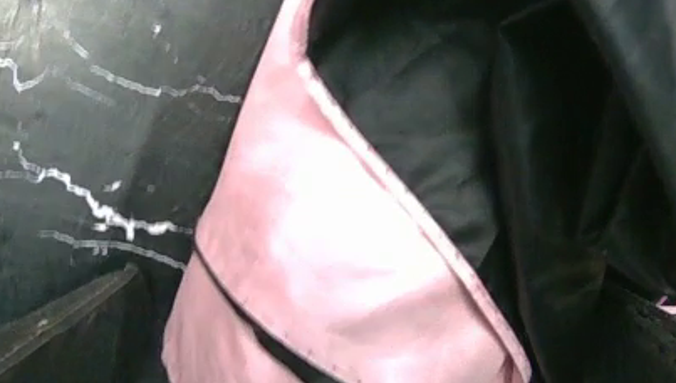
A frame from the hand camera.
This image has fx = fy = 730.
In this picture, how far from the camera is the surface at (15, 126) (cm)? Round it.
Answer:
14 cm
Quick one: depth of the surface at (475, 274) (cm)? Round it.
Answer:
10 cm
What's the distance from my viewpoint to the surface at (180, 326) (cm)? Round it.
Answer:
12 cm
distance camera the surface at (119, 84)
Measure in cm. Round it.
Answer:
15 cm
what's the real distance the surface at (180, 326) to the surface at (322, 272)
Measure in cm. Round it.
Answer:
3 cm
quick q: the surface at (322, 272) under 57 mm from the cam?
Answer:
nope
